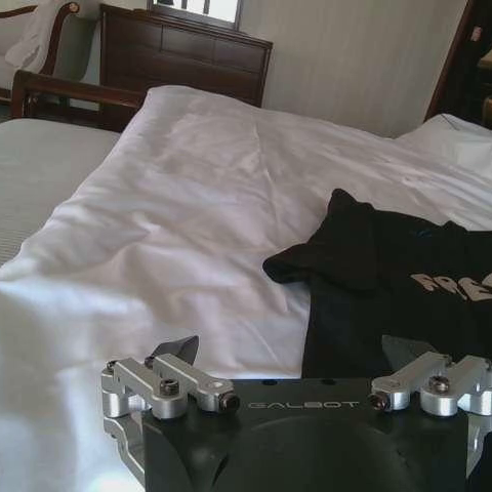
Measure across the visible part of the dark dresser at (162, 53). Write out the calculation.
Physical size ≈ 111.6 cm
Endpoints: (102, 44), (265, 71)
Size in pixels = √((265 − 102)² + (71 − 44)²) = 165 px
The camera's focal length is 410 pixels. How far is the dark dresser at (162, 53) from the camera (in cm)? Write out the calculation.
Distance from the camera = focal length × physical size / size in pixels = 410 × 111.6 / 165 = 277.3 cm
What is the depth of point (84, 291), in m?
0.352
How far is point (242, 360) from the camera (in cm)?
32.1
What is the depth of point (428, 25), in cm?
329.5
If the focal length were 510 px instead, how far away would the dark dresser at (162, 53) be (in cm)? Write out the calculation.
Distance from the camera = focal length × physical size / size in pixels = 510 × 111.6 / 165 = 344.9 cm
